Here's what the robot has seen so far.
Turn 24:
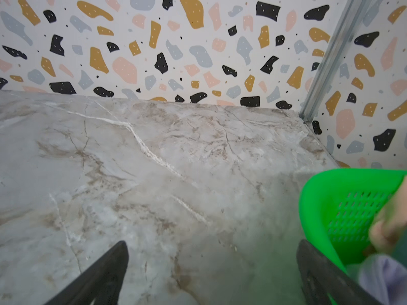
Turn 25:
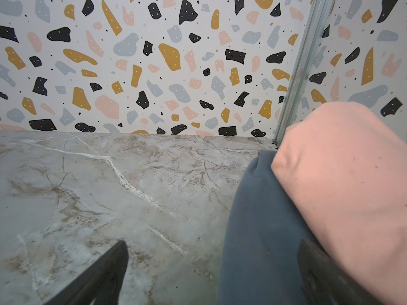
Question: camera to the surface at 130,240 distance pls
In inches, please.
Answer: The range from the camera to the surface at 130,240 is 9.2 in.

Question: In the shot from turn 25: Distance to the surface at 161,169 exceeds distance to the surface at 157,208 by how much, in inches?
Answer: Along the depth axis, the surface at 161,169 lies beyond the surface at 157,208 by 3.1 in.

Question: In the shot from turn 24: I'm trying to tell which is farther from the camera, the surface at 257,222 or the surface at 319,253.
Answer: Between the surface at 319,253 and the surface at 257,222, the one that lies farther from the camera is the surface at 257,222.

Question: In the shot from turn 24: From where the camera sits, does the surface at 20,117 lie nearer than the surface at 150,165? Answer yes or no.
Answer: no

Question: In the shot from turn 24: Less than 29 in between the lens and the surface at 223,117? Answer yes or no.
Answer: yes

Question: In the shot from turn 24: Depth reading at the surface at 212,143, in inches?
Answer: Relative to the camera, the surface at 212,143 sits at a depth of 13.3 in.

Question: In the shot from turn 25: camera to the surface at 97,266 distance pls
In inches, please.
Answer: From where the picture was taken, the surface at 97,266 is about 3.0 in away.

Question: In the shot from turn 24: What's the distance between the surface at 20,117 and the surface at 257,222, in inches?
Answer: The estimated distance from the surface at 257,222 to the surface at 20,117 is 19.0 in.

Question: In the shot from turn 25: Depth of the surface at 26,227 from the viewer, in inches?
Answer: Measured from the camera, the surface at 26,227 is 9.5 in away.

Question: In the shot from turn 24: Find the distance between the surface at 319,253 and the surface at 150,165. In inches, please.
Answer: The Euclidean distance from the surface at 319,253 to the surface at 150,165 measures 10.0 in.

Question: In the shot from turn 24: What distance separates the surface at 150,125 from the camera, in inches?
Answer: From where the picture was taken, the surface at 150,125 is about 14.5 in away.

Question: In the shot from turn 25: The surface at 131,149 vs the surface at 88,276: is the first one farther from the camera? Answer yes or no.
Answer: yes

